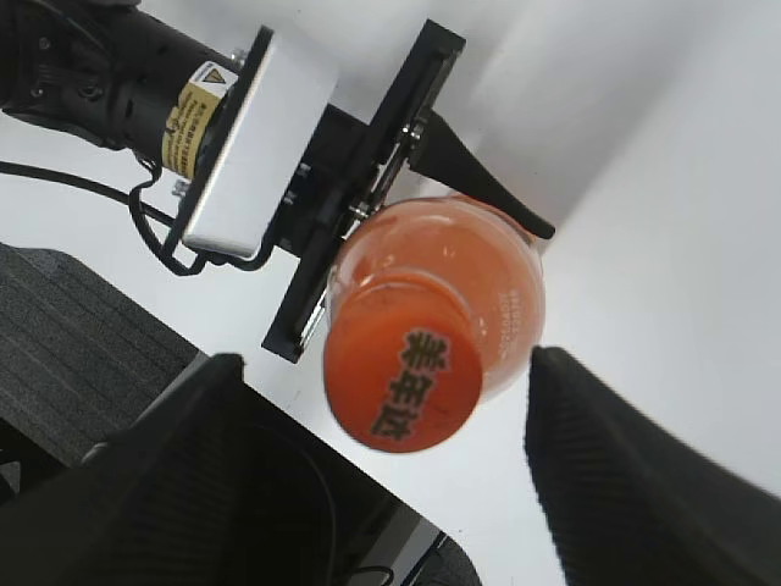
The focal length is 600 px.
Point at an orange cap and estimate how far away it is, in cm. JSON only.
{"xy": [403, 359], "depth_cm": 10.8}
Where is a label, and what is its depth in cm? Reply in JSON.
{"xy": [212, 79], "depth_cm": 24.2}
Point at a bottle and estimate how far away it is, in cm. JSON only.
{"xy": [437, 296], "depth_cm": 11.3}
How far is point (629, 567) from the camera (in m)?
0.076
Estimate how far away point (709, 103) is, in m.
0.300
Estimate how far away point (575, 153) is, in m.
0.318
